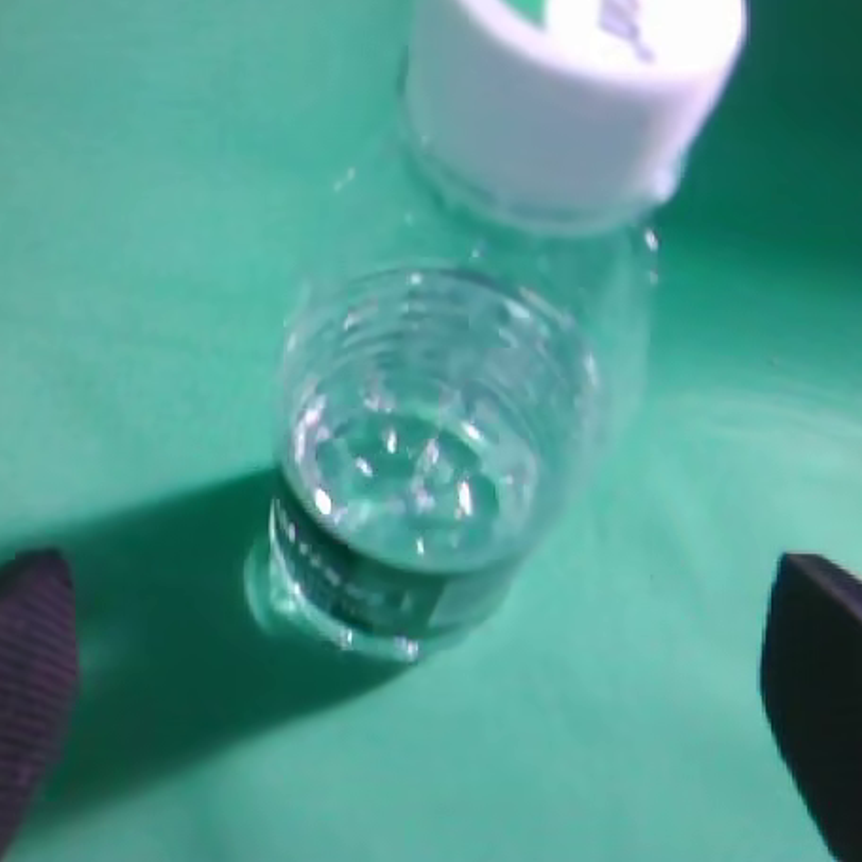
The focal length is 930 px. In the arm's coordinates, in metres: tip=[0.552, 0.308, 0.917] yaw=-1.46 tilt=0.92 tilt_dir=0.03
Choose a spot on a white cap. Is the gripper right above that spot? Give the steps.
White cap: at (577, 68)
Spot straight below the gripper: (365, 785)
Gap right in the image ≈ 0.005 m
Gap up in the image ≈ 0.036 m
Image right, in the arm's axes = (cos(yaw), sin(yaw)) = (cos(-1.46), sin(-1.46)) = (0.111, -0.994)
Image up, in the arm's axes = (-sin(yaw), cos(yaw)) = (0.994, 0.111)
Move = gap right × image right + gap up × image up = 0.005 × (0.111, -0.994) + 0.036 × (0.994, 0.111) = (0.036, -0.001) m
Target = tip + move = (0.552, 0.308) + (0.036, -0.001) = (0.588, 0.307) m
Length of the move = √(0.036² + (-0.001)²) = 0.036 m
Lined up (within 0.02 m)? 0.036 ≥ 0.02, so no
